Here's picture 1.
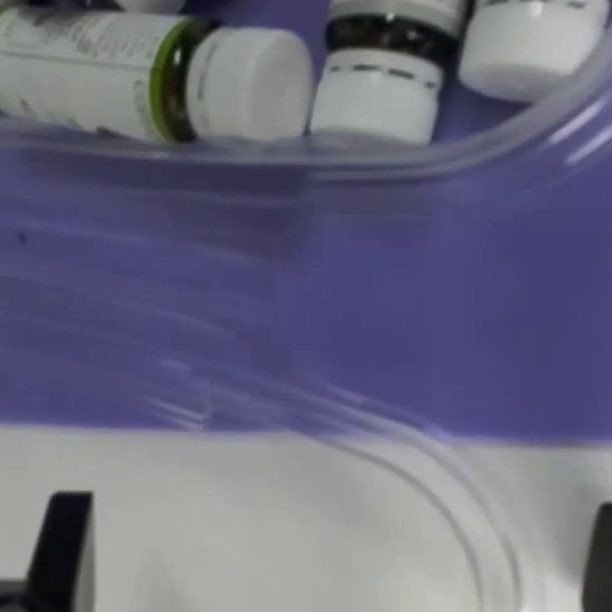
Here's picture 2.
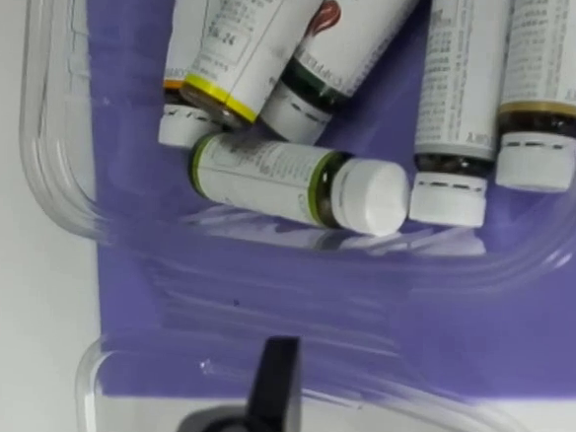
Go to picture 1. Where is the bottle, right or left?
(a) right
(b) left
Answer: b
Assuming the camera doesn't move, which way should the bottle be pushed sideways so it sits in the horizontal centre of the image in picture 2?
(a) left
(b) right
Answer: a
